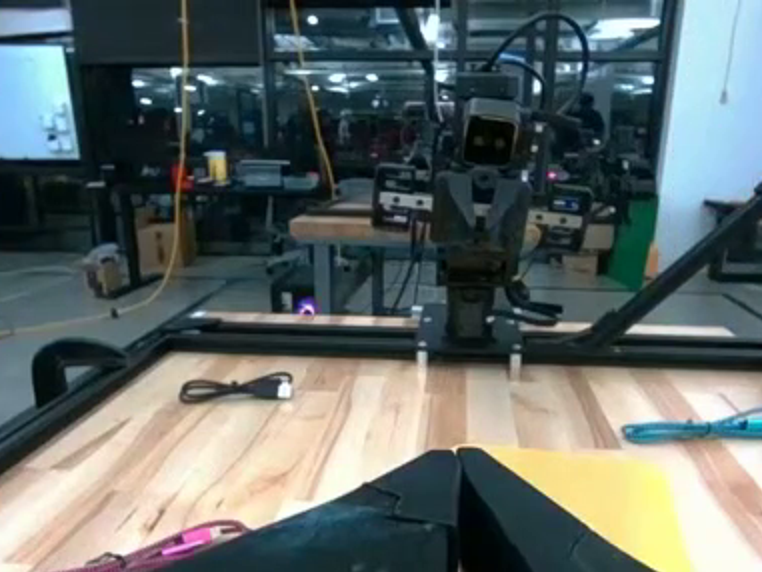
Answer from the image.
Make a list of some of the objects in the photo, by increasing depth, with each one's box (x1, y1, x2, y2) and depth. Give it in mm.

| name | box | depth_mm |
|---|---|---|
| black cable | [180, 372, 294, 404] | 653 |
| yellow cup | [204, 150, 230, 186] | 4450 |
| cardboard box | [86, 258, 122, 298] | 4628 |
| cardboard box | [136, 216, 196, 276] | 5052 |

